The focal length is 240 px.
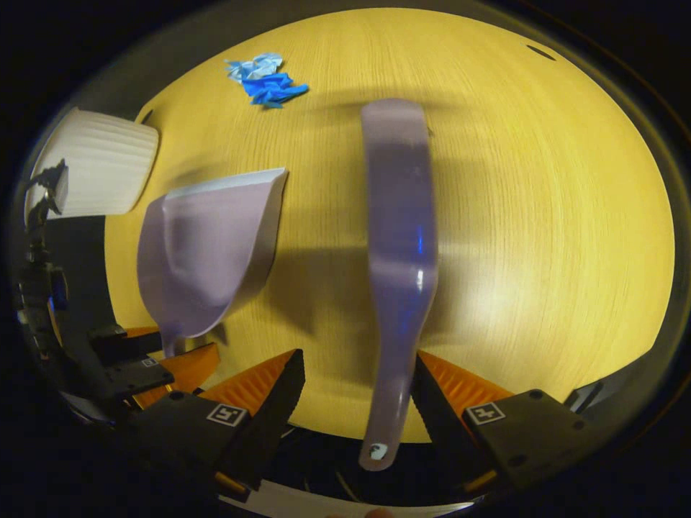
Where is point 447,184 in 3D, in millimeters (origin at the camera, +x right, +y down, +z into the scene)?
(73, -61, 147)

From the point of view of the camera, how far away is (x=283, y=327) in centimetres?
20.2

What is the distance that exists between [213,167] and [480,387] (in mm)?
311

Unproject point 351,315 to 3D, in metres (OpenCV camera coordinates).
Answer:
(0.005, 0.052, 0.181)

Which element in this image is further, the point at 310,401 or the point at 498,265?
the point at 310,401

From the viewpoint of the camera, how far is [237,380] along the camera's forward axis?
94mm

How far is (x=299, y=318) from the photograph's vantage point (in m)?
0.195

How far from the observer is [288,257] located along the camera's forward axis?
192 mm

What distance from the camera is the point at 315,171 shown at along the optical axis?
6.97 inches

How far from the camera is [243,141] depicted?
194mm

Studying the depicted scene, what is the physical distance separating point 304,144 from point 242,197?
0.079m

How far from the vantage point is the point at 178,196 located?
0.719ft

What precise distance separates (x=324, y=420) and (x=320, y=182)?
0.284 metres

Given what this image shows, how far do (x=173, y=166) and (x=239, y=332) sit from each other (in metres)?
0.273

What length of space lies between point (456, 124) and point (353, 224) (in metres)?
0.128

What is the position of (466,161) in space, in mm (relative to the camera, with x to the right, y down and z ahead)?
(90, -83, 140)

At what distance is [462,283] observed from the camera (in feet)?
0.501

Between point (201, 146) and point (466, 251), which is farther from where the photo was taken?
point (201, 146)

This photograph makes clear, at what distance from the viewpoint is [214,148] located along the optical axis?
0.206 meters

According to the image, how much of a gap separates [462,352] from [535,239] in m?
0.118

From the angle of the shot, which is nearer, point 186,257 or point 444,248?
point 444,248
